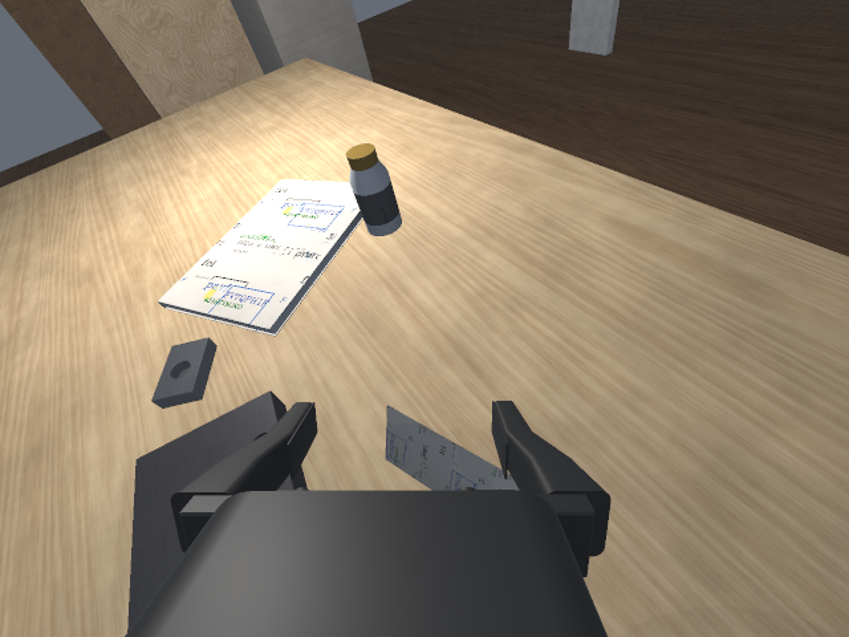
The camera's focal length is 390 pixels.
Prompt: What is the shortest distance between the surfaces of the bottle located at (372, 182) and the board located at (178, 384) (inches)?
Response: 8 inches

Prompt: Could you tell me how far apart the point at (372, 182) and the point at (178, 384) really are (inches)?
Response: 10 inches

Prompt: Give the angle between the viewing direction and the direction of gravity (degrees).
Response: 41°

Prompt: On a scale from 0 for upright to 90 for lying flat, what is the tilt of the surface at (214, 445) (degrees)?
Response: 90°

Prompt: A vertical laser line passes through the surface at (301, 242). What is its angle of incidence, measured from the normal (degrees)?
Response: 0°

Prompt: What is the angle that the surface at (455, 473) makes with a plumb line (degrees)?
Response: 26°

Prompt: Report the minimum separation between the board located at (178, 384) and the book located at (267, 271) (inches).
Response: 1 inch

